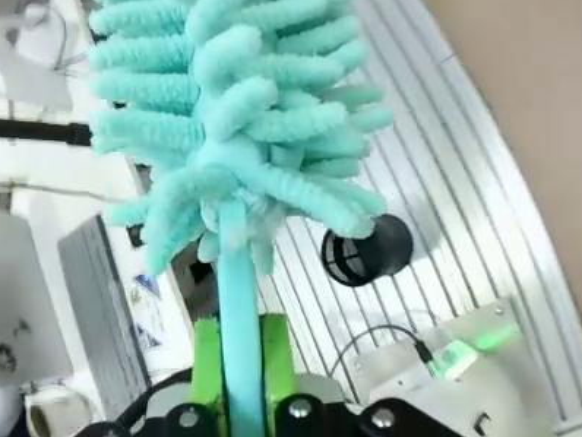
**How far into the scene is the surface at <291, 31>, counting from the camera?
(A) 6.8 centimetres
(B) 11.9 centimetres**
(B)

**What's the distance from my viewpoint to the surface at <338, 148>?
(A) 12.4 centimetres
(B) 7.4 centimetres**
(A)

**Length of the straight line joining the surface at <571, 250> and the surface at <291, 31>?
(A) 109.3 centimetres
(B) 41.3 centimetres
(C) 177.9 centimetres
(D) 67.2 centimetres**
(B)

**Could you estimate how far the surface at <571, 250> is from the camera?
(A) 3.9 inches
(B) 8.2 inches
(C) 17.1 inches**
(C)

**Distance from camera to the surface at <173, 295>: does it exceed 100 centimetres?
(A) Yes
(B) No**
(B)

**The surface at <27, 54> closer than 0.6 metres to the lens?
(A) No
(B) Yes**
(A)

